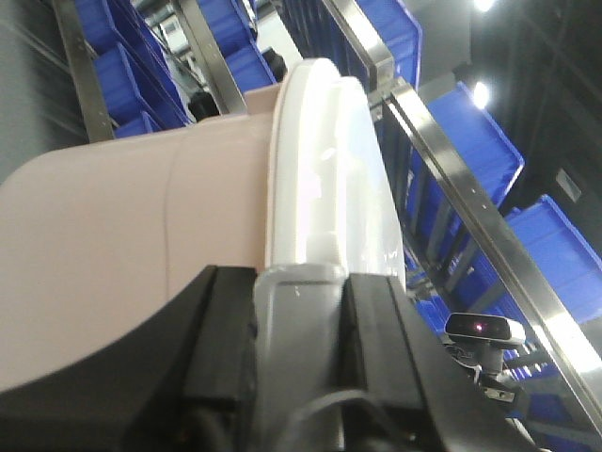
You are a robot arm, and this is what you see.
The distance between the lens and the surface at (98, 244) is 5.8 inches.
The surface at (98, 244) lies at a distance from the surface at (331, 254) of about 3.1 inches.
From where the picture was taken, the surface at (241, 356) is about 3.3 inches away.
The front-to-back separation from the surface at (486, 438) back to the surface at (336, 163) is 2.5 inches.
The nearer to the camera, of the surface at (202, 191) and the surface at (308, 282), is the surface at (308, 282).
The estimated depth of the surface at (331, 254) from the camera is 4.5 inches.
The distance of the surface at (241, 356) from the surface at (202, 191) is about 2.9 inches.
The surface at (336, 163) lies at a distance from the surface at (308, 282) of about 1.4 inches.
